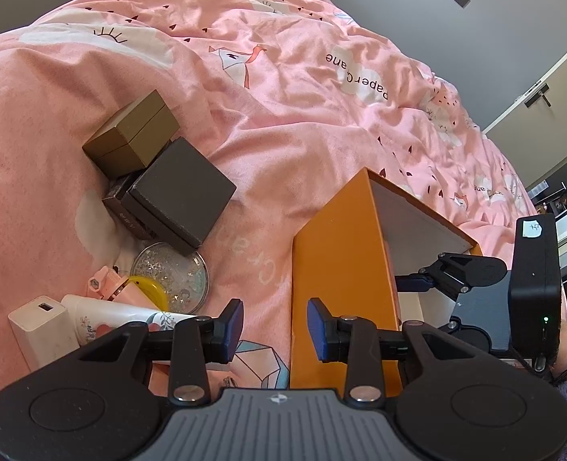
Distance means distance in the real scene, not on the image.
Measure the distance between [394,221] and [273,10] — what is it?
62.5cm

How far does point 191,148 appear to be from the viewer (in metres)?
0.24

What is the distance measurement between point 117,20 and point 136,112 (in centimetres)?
24.6

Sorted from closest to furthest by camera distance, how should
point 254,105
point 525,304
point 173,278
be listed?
point 525,304 < point 173,278 < point 254,105

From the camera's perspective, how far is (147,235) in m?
0.24

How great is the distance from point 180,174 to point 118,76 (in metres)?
0.12

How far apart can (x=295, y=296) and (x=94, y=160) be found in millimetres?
213

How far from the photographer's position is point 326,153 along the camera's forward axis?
0.37 meters

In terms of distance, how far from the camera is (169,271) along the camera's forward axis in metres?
0.24

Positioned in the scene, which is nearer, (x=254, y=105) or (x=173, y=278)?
(x=173, y=278)

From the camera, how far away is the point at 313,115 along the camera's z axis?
0.41m

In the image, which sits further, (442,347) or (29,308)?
(29,308)

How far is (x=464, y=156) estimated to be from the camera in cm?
73.1

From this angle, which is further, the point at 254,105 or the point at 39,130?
the point at 254,105

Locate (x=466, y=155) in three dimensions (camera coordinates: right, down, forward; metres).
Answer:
(0.544, -0.225, 0.755)

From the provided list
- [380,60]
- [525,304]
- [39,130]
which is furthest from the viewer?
[380,60]

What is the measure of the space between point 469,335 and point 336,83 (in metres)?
0.49

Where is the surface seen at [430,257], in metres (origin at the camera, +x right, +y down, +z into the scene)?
(0.173, 0.031, 0.324)

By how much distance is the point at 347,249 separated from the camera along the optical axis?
220 mm

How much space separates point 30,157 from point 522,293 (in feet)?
1.00

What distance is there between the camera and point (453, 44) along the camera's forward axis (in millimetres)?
1455

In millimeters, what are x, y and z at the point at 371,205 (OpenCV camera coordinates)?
(65, -19, 215)

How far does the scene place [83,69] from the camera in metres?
0.19
